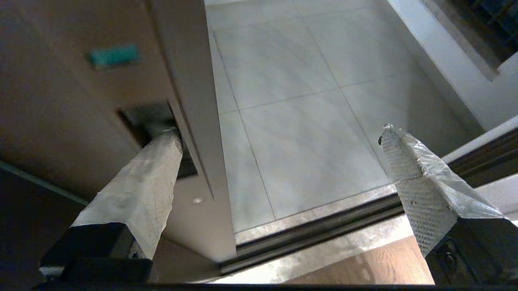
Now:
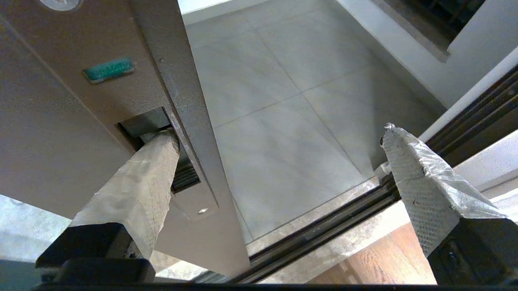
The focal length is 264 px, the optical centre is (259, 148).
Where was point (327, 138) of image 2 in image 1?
[359, 135]
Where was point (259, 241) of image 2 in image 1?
[281, 221]
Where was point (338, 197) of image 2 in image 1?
[362, 194]
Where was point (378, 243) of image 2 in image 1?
[395, 243]
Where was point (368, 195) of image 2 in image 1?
[390, 197]
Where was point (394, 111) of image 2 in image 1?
[428, 121]
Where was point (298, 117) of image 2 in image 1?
[333, 110]
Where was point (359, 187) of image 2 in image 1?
[383, 188]
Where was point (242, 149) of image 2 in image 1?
[274, 132]
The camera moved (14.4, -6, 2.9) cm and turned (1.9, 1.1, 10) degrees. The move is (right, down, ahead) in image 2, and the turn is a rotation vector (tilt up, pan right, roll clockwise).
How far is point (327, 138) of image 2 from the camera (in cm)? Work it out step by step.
Same point in image 1: (359, 135)
Lens distortion: small
Corrected for the turn = (359, 135) rotated by (-1.9, -1.1, -10) degrees = (350, 127)
Parallax in x = 350 - 327 = 23 px
Pixels from centre = 350 - 259 = 91 px
Depth = (focal length · move right - pixels from centre · move ahead) / parallax = (264 · 14.4 - 91 · 2.9) / 23 = (3801.6 - 263.9) / 23 = 3537.7 / 23 = 153.8 cm
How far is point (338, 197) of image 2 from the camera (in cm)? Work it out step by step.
Same point in image 1: (362, 194)
Lens distortion: small
Corrected for the turn = (362, 194) rotated by (-1.9, -1.1, -10) degrees = (364, 184)
Parallax in x = 364 - 338 = 26 px
Pixels from centre = 364 - 259 = 105 px
Depth = (focal length · move right - pixels from centre · move ahead) / parallax = (264 · 14.4 - 105 · 2.9) / 26 = (3801.6 - 304.5) / 26 = 3497.1 / 26 = 134.5 cm
